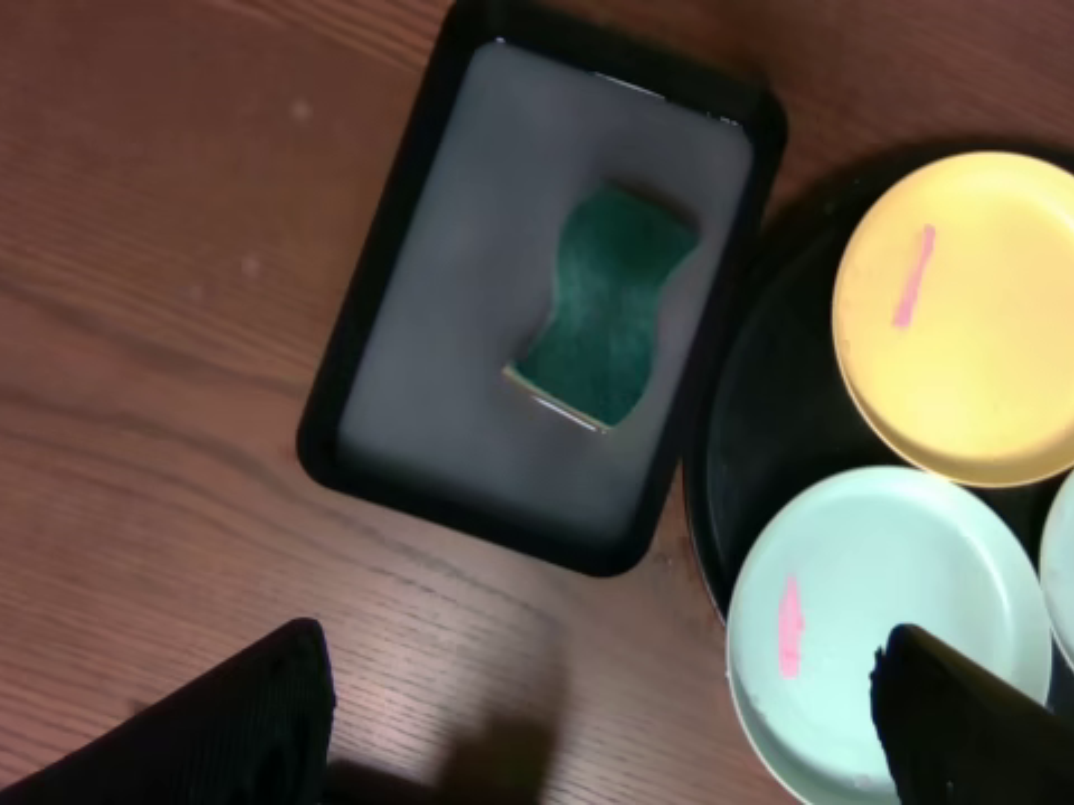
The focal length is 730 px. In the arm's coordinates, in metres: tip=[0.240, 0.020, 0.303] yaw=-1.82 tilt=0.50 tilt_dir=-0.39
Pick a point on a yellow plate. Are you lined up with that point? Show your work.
Yellow plate: pixel (990, 289)
Spot straight below the gripper: (561, 482)
Gap right in the image ≈ 0.245 m
Gap up in the image ≈ 0.111 m
Image right, in the arm's axes = (cos(yaw), sin(yaw)) = (cos(-1.82), sin(-1.82)) = (-0.247, -0.969)
Image up, in the arm's axes = (-sin(yaw), cos(yaw)) = (0.969, -0.247)
Move = gap right × image right + gap up × image up = 0.245 × (-0.247, -0.969) + 0.111 × (0.969, -0.247) = (0.047, -0.265) m
New position = tip + move = (0.240, 0.020) + (0.047, -0.265) = (0.287, -0.245) m
Length of the move = √(0.047² + (-0.265)²) = 0.269 m
Lined up (within 0.02 m)? 0.269 ≥ 0.02, so no
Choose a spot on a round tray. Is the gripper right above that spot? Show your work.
Round tray: pixel (782, 434)
Spot straight below the gripper: (561, 482)
Gap right in the image ≈ 0.124 m
Gap up in the image ≈ 0.026 m
Image right, in the arm's axes = (cos(yaw), sin(yaw)) = (cos(-1.82), sin(-1.82)) = (-0.247, -0.969)
Image up, in the arm's axes = (-sin(yaw), cos(yaw)) = (0.969, -0.247)
Move = gap right × image right + gap up × image up = 0.124 × (-0.247, -0.969) + 0.026 × (0.969, -0.247) = (-0.005, -0.127) m
New position = tip + move = (0.240, 0.020) + (-0.005, -0.127) = (0.235, -0.107) m
Length of the move = √((-0.005)² + (-0.127)²) = 0.127 m
Lined up (within 0.02 m)? 0.127 ≥ 0.02, so no
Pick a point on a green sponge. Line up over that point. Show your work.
Green sponge: pixel (627, 242)
Spot straight below the gripper: (561, 482)
Gap right in the image ≈ 0.033 m
Gap up in the image ≈ 0.127 m
Image right, in the arm's axes = (cos(yaw), sin(yaw)) = (cos(-1.82), sin(-1.82)) = (-0.247, -0.969)
Image up, in the arm's axes = (-sin(yaw), cos(yaw)) = (0.969, -0.247)
Move = gap right × image right + gap up × image up = 0.033 × (-0.247, -0.969) + 0.127 × (0.969, -0.247) = (0.115, -0.063) m
New position = tip + move = (0.240, 0.020) + (0.115, -0.063) = (0.355, -0.043) m
Length of the move = √(0.115² + (-0.063)²) = 0.131 m
Lined up before moving (within 0.02 m)? 0.131 ≥ 0.02, so no
